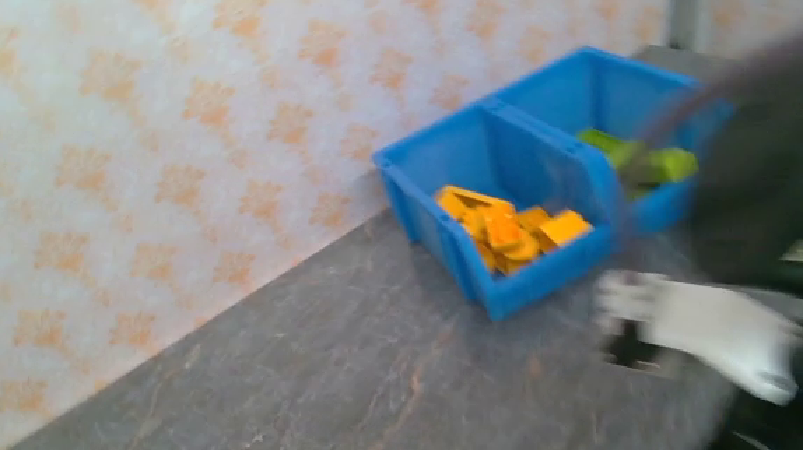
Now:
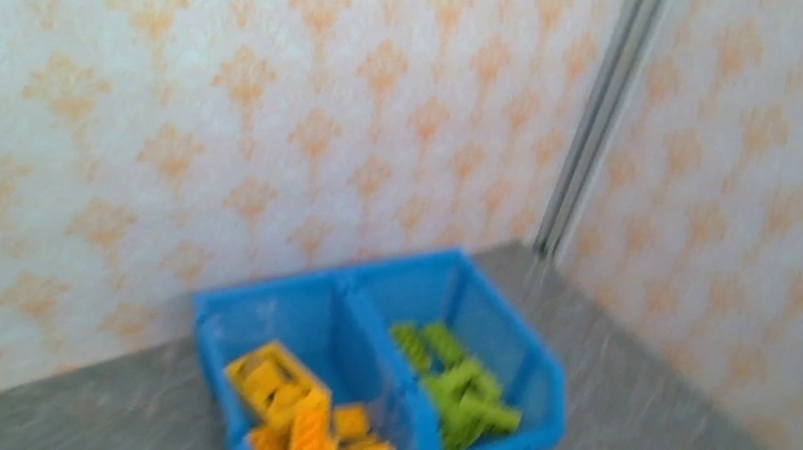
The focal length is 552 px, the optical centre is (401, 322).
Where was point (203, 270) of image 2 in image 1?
[373, 148]
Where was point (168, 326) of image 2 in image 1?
[360, 208]
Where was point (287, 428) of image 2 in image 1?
[481, 232]
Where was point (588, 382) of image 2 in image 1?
hidden
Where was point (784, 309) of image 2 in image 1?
out of view
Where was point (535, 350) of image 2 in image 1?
[689, 86]
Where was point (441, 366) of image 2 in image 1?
hidden
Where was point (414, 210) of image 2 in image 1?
[534, 40]
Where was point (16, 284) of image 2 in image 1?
[247, 192]
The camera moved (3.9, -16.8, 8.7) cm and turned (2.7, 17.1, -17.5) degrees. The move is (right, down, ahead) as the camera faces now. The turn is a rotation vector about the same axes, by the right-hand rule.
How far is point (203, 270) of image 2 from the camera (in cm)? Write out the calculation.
Same point in image 1: (373, 148)
Lens distortion: small
Corrected for the turn = (373, 148) rotated by (-2.7, -17.1, 17.5) degrees = (258, 143)
Parallax in y = 143 - 270 = -127 px
Pixels from centre = 143 - 322 = -179 px
Depth = (focal length · move down - pixels from centre · move ahead) / parallax = (552 · (-16.8) - (-179) · 8.7) / (-127) = (-9273.6 - (-1557.3)) / (-127) = -7716.3 / (-127) = 60.8 cm
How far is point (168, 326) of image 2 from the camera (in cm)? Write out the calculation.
Same point in image 1: (360, 208)
Lens distortion: small
Corrected for the turn = (360, 208) rotated by (-2.7, -17.1, 17.5) degrees = (225, 195)
Parallax in y = 195 - 326 = -131 px
Pixels from centre = 195 - 322 = -127 px
Depth = (focal length · move down - pixels from centre · move ahead) / parallax = (552 · (-16.8) - (-127) · 8.7) / (-131) = (-9273.6 - (-1104.9)) / (-131) = -8168.7 / (-131) = 62.4 cm
